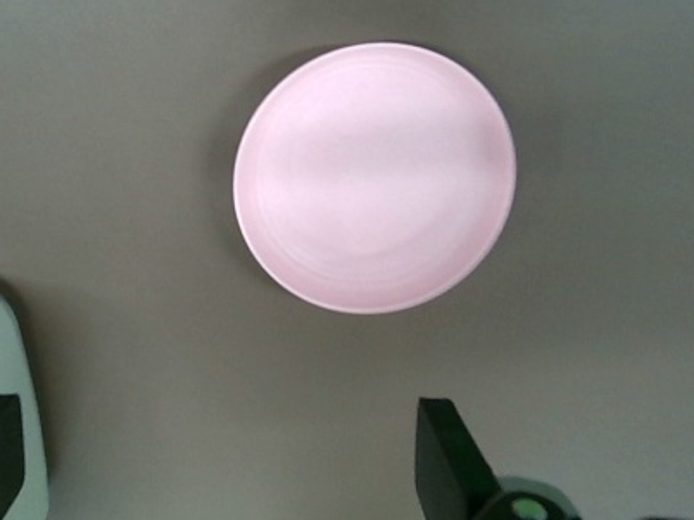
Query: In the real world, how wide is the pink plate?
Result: 19.8cm
